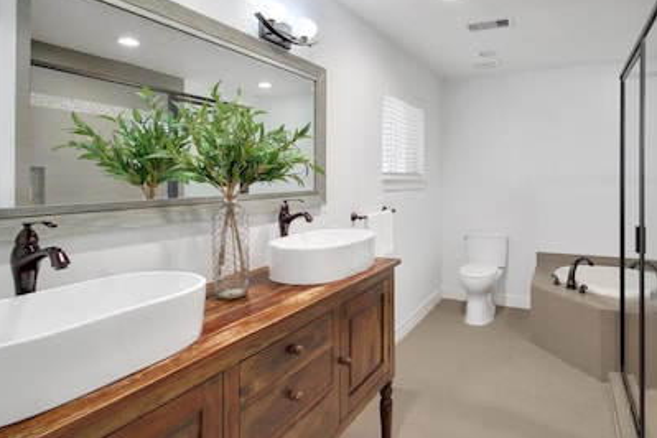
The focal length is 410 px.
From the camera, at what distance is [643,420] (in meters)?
1.75

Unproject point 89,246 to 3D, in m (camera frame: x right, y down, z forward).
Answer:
(-0.68, 0.07, 1.37)

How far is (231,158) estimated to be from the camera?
4.79 feet

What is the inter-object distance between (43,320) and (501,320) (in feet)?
11.1

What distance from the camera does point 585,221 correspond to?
11.4 feet

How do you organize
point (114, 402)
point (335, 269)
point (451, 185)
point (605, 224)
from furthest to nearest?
point (451, 185), point (605, 224), point (335, 269), point (114, 402)

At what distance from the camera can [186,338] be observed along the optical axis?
108 centimetres

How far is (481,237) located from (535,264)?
0.58 m

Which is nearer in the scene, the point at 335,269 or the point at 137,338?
the point at 137,338

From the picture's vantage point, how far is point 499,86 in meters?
3.80

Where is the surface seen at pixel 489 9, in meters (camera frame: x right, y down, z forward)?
(1.01, -1.32, 2.30)

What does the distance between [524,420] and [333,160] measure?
5.89ft

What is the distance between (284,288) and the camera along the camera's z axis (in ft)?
5.16

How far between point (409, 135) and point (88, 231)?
2.62 meters

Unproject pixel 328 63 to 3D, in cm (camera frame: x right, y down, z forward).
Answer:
(2, -91, 234)

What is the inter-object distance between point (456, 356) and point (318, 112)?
6.60 feet

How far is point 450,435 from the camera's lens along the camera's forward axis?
6.93ft

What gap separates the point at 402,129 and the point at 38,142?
2539 millimetres

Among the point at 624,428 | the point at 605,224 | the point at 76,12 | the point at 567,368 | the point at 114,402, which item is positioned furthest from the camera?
the point at 605,224

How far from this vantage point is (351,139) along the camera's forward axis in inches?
103

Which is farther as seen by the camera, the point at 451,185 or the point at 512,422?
the point at 451,185

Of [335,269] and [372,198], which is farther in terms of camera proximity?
[372,198]

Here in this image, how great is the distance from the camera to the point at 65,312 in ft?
4.01
